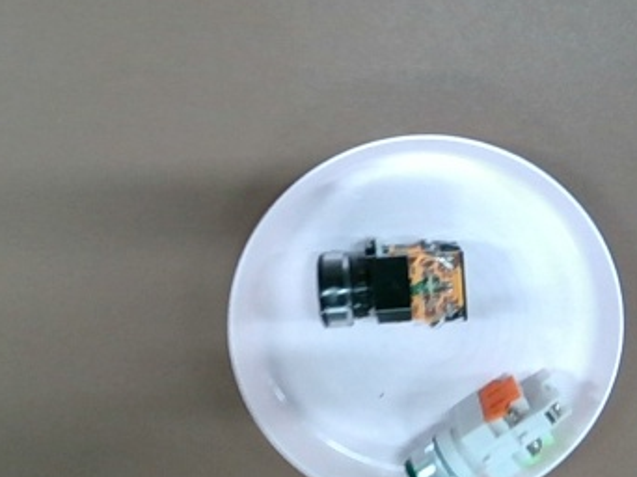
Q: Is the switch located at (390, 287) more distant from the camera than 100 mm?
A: Yes.
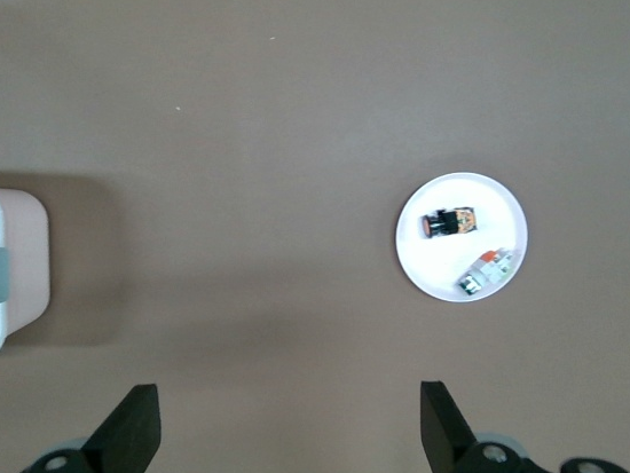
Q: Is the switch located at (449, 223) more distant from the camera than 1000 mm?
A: No.
